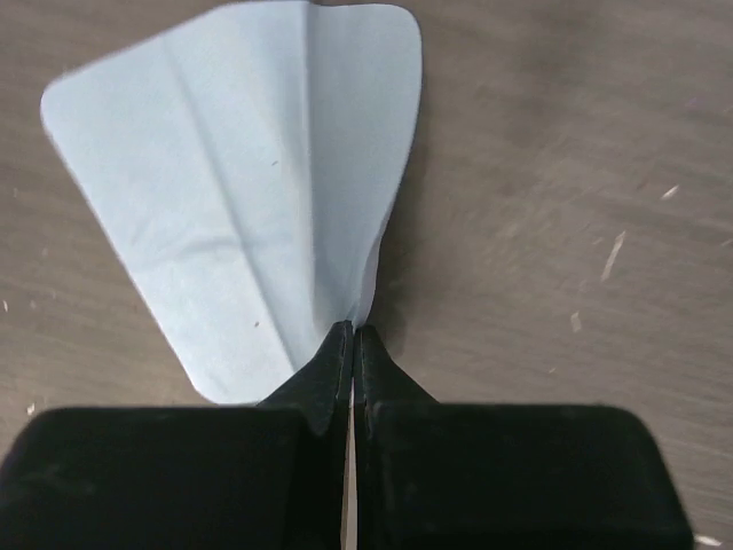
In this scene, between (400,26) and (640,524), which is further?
(400,26)

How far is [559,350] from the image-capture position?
16.7 centimetres

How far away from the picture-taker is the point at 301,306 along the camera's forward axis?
0.168 m

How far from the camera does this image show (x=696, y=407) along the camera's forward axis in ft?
0.563

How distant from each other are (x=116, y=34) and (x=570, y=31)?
0.432ft

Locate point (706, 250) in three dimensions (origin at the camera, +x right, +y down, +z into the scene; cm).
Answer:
(11.2, -1.0, 14.4)

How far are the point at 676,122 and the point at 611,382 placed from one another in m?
0.095

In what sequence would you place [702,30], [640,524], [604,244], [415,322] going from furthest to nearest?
[415,322] > [604,244] > [702,30] > [640,524]

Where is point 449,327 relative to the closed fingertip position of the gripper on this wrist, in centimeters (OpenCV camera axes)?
(3.5, 0.0, 1.8)

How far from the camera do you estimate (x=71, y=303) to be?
0.181m

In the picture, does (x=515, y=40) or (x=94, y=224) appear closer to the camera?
(x=515, y=40)

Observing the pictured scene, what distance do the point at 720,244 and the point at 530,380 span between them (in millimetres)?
77

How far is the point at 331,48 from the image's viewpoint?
0.129m

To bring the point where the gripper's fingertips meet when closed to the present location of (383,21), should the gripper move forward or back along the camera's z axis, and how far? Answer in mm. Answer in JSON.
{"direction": "back", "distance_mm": 24}

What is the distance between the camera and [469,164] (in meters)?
0.140

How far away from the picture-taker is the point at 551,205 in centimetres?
14.3

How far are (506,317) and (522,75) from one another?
8.1cm

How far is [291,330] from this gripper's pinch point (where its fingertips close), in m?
0.034

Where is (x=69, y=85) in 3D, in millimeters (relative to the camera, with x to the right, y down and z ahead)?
(-93, -62, 142)

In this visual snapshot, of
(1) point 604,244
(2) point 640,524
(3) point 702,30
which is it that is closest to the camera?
(2) point 640,524

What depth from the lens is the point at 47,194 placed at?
16.0 centimetres

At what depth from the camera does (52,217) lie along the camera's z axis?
0.164m

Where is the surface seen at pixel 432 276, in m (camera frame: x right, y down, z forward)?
(0.025, -0.001, 0.159)

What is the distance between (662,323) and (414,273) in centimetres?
9.0

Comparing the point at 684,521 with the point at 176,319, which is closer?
the point at 684,521

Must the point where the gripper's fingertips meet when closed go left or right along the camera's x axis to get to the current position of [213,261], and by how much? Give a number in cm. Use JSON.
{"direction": "left", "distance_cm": 5.1}

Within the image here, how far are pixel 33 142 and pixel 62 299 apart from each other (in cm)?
6.2
